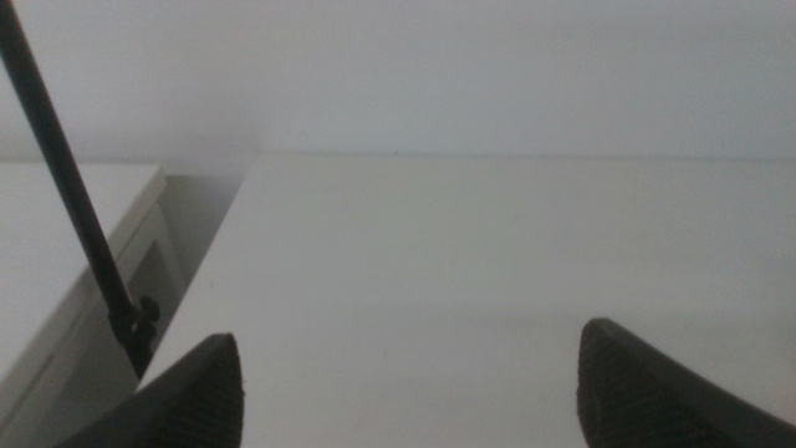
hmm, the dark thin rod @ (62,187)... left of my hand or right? left
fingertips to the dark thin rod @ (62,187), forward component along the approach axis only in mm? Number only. 327
